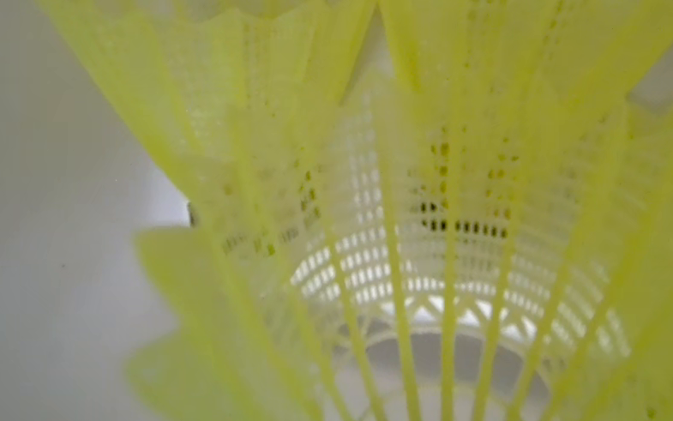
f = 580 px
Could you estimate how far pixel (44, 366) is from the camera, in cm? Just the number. 13.1
